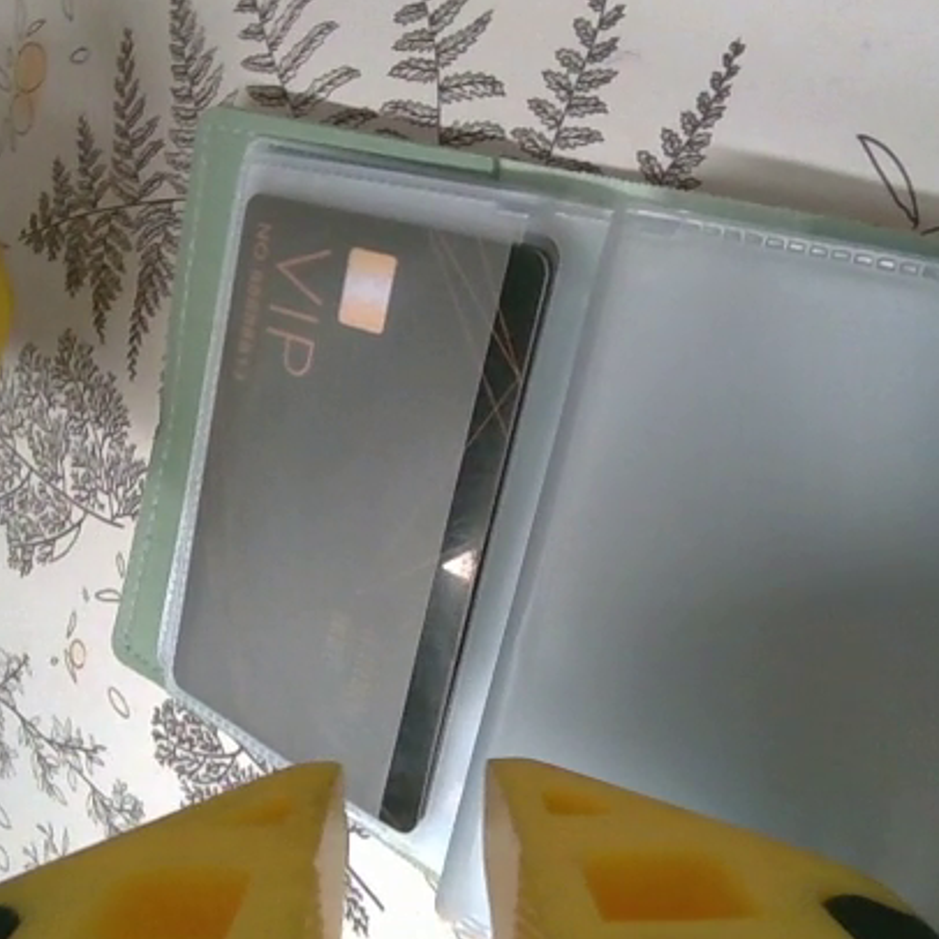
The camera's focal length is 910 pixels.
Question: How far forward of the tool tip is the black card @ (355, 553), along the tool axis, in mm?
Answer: Roughly 48 mm ahead of the tips.

